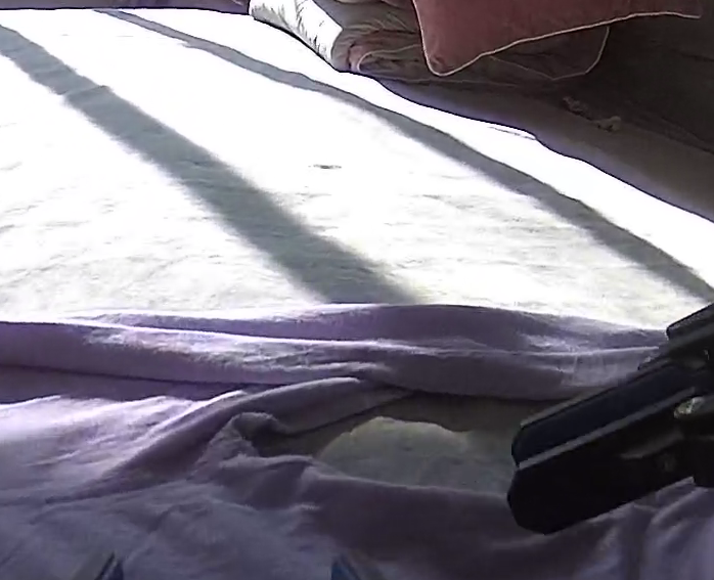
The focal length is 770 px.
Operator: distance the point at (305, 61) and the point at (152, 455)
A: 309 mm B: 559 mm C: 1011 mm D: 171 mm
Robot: C
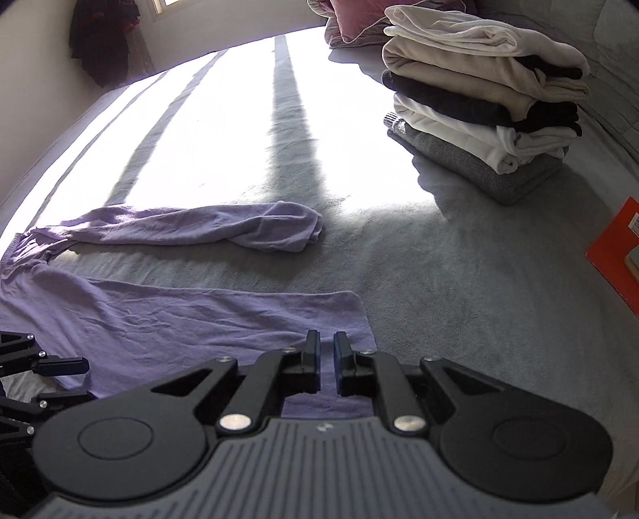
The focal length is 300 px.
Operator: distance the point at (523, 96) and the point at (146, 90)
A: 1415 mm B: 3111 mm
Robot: A
